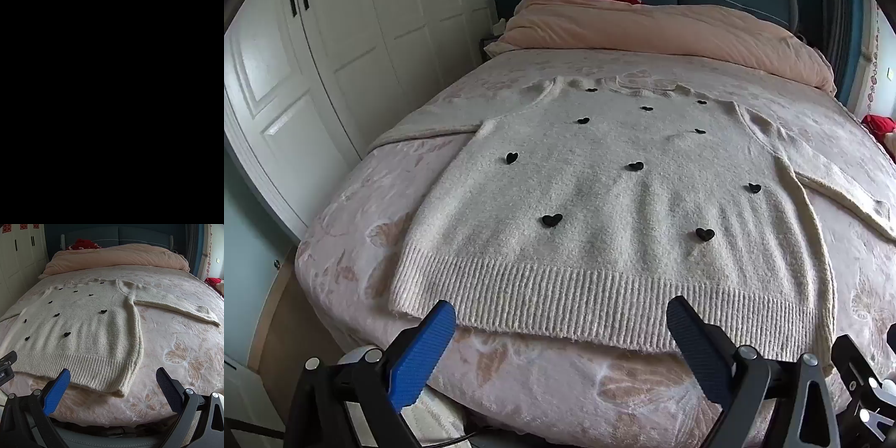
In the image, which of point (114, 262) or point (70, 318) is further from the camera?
point (114, 262)

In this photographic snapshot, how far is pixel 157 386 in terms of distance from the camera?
0.542 ft

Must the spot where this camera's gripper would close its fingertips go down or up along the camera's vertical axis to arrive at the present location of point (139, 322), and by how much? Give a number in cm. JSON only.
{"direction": "up", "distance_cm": 7.6}

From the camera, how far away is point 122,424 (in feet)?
0.428

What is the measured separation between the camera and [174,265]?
925 millimetres

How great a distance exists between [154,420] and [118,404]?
7.7 centimetres

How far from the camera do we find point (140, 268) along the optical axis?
0.784m

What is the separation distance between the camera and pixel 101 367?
0.192m

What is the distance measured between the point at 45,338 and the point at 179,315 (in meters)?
0.420

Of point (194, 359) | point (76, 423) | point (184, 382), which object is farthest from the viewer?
point (194, 359)

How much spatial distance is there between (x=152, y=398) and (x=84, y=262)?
106.4 centimetres

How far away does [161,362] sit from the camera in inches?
7.67

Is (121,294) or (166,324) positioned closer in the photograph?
(166,324)

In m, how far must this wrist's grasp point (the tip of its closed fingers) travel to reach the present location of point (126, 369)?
0.059

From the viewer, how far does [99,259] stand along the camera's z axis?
787mm

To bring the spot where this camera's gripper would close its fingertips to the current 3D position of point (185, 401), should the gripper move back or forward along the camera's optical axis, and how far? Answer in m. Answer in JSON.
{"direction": "back", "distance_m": 0.078}

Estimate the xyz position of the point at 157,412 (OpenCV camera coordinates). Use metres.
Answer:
(0.079, 0.132, 0.135)

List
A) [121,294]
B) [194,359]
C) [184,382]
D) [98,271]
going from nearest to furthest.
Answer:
1. [184,382]
2. [194,359]
3. [121,294]
4. [98,271]

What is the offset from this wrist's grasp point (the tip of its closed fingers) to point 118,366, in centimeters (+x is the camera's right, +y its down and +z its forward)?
(0.9, 1.5, 6.1)

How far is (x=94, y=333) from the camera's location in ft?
0.830

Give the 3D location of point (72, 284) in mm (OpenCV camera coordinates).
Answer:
(-223, -292, 518)

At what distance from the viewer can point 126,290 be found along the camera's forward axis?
417mm

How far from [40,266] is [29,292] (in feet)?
4.318

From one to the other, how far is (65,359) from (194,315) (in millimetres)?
416

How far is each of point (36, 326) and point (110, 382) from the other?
0.303 metres

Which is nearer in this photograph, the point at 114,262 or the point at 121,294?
the point at 121,294

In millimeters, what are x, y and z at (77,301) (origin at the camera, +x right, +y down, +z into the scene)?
(-131, -132, 371)
